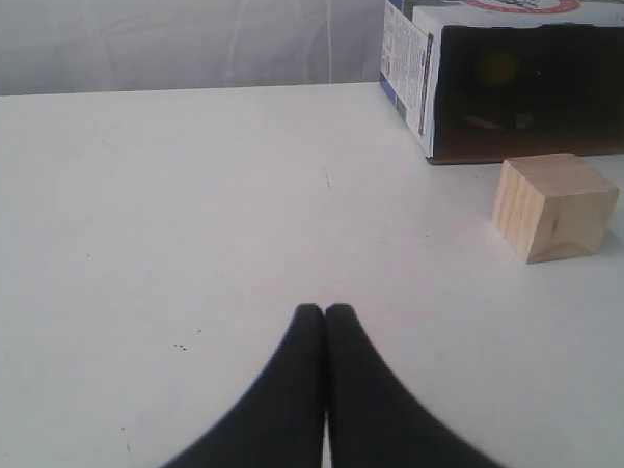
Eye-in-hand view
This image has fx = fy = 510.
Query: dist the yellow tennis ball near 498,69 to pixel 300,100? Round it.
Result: 26 centimetres or so.
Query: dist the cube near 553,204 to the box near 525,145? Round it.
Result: 18 centimetres or so.
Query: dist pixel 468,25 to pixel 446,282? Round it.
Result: 22 centimetres or so.
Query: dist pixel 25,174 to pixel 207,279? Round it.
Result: 24 centimetres or so.
